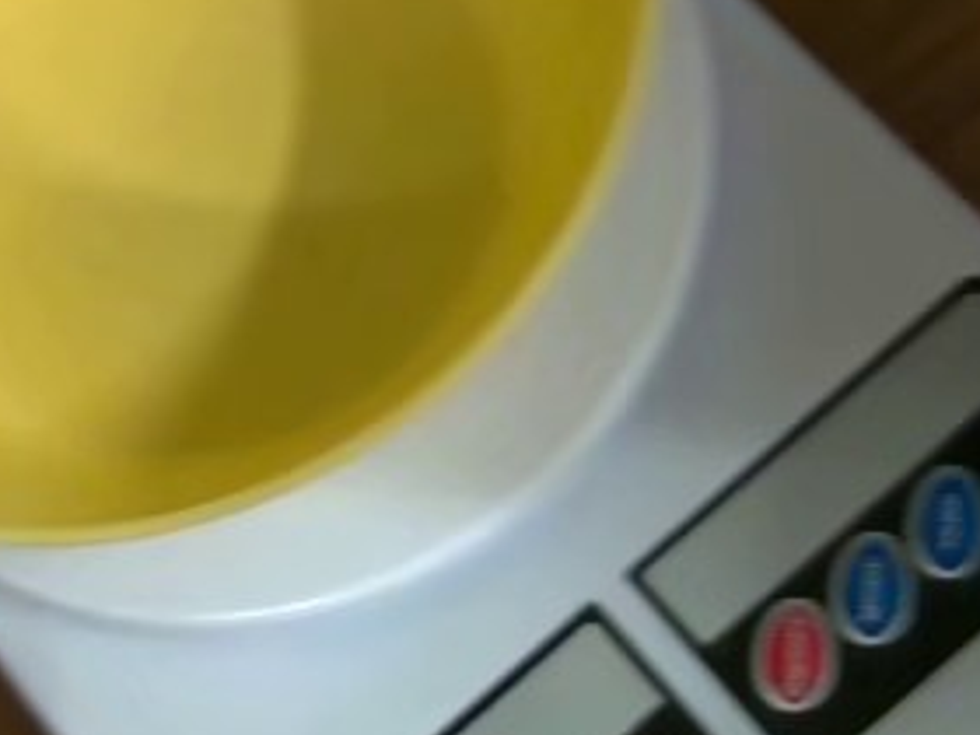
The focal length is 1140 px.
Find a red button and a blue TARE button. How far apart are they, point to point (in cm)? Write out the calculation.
Red button: pixel (796, 649), depth ≈ 15.9 cm
Blue TARE button: pixel (873, 579), depth ≈ 15.9 cm
Gap in the image plane ≈ 1.5 cm
Depth gap = 15.9 - 15.9 = 0.0 cm
Distance = √(gap in the image plane² + depth gap²) = √(1.5² + 0.0²) = 1.5 cm
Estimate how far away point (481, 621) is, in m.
0.162
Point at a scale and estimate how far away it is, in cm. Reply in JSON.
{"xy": [719, 621], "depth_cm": 16.0}
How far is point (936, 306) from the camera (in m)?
0.162
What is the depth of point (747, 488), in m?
0.161
